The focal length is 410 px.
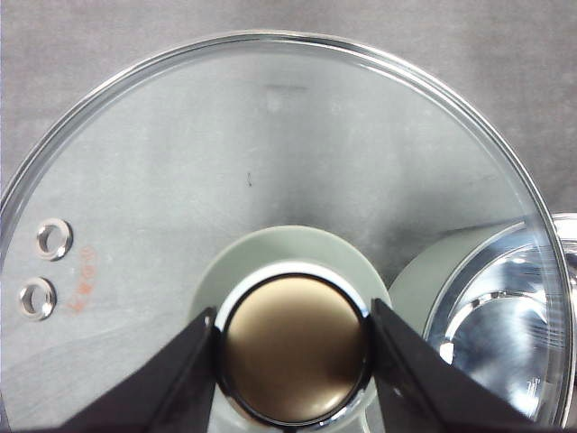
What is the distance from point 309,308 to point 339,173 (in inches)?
13.16

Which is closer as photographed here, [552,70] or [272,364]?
[272,364]

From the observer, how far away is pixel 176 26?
0.458 meters

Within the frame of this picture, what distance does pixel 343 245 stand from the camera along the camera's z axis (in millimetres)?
142

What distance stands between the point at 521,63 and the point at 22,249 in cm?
56.5

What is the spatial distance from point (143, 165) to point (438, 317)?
1.044 feet

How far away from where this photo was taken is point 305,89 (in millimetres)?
452

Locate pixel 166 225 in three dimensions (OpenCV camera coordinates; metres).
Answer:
(-0.135, 0.009, 0.413)

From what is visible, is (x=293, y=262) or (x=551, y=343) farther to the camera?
(x=551, y=343)

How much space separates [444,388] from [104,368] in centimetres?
38.4

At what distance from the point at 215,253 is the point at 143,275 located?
0.072 metres

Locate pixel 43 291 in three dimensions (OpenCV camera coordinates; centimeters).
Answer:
(-24.5, 7.3, 39.4)

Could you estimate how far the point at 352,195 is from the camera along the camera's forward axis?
1.410 feet

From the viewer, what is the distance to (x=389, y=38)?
46.8 centimetres

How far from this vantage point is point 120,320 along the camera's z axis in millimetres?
392

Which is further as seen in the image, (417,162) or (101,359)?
(417,162)

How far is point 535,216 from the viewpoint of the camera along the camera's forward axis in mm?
178

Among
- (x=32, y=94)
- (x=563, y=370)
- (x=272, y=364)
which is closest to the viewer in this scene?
(x=272, y=364)

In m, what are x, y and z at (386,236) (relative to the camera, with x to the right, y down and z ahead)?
(0.089, 0.022, 0.422)

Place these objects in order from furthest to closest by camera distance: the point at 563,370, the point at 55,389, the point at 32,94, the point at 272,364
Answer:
the point at 32,94 → the point at 55,389 → the point at 563,370 → the point at 272,364

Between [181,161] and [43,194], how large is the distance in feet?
0.455

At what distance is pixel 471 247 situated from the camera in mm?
290

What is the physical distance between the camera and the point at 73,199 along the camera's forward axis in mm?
413
